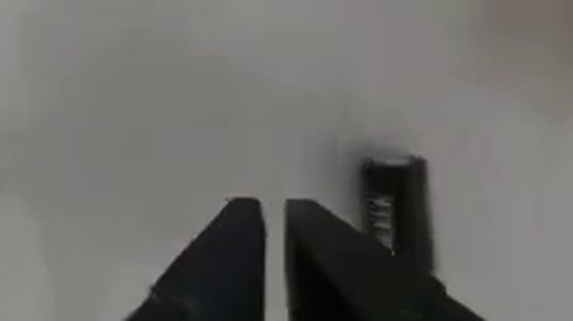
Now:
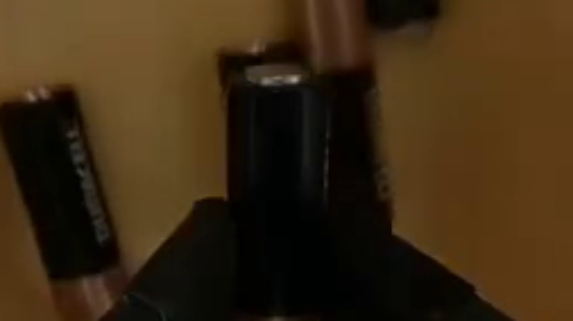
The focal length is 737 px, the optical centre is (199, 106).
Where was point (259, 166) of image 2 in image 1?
moved
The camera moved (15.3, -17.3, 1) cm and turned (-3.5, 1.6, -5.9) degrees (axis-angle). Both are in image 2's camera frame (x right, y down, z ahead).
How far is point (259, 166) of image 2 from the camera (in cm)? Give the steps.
Same point in image 1: it moved, so can't triangulate
Estimated depth ≈ 9.5 cm
